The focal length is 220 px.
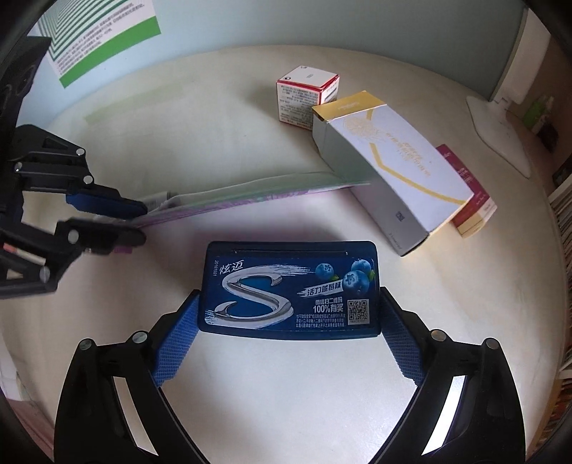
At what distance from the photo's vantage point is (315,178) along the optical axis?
0.151 meters

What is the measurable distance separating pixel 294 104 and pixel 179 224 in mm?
129

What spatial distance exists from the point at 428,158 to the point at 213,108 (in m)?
0.207

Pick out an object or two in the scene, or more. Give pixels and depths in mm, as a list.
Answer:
- blue gum pack (290, 289): 99 mm

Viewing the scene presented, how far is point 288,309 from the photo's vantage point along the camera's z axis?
95 millimetres

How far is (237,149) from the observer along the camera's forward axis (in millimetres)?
167

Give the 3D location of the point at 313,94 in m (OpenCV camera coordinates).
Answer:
(0.019, -0.103, 0.138)

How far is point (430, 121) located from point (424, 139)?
11.0 centimetres

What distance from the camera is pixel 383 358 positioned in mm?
101

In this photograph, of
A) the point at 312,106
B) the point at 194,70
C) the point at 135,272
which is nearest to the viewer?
the point at 135,272

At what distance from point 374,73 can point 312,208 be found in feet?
0.816

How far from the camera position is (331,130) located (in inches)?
5.09

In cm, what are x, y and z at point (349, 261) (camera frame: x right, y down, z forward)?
(2.9, 1.4, 10.2)

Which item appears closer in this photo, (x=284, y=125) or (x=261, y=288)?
(x=261, y=288)

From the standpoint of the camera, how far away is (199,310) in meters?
0.097

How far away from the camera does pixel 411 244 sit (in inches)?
4.33

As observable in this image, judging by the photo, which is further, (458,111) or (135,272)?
(458,111)

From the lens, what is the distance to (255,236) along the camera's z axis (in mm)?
135
